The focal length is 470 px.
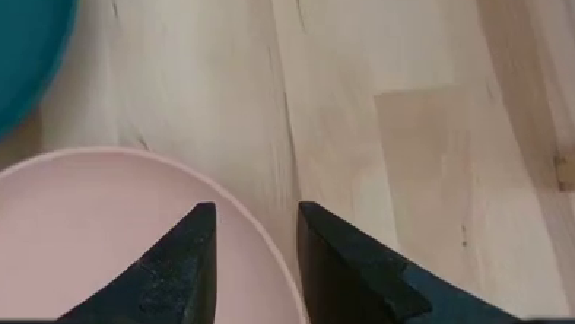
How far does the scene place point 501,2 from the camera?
0.276m

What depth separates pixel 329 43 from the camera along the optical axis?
0.260 meters

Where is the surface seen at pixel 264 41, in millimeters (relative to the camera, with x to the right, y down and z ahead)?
(-13, -66, 255)

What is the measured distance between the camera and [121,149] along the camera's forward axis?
22.1cm

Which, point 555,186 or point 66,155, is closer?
point 66,155

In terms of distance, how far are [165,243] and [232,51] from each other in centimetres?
18.7

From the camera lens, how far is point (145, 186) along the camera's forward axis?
0.766 feet

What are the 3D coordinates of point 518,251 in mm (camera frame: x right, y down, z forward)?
(117, 46, 264)

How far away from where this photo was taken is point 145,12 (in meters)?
0.248

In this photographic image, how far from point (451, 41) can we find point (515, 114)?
0.169ft

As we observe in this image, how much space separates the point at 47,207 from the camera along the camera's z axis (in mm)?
230

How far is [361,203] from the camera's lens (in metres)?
0.255

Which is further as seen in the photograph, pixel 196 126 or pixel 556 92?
pixel 556 92

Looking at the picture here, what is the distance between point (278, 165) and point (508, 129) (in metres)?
0.125

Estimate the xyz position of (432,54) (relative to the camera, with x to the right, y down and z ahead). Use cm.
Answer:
(7.8, -5.9, 26.7)

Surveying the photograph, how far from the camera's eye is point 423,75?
26.6cm

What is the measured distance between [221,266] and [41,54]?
0.481 ft

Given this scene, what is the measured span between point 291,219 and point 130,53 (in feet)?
0.406

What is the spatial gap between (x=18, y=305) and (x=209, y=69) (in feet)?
0.517

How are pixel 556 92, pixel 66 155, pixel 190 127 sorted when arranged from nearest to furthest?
pixel 66 155 < pixel 190 127 < pixel 556 92

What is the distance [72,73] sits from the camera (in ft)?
0.785

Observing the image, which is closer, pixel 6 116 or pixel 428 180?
pixel 6 116

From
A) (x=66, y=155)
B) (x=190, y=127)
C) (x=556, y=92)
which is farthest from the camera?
(x=556, y=92)
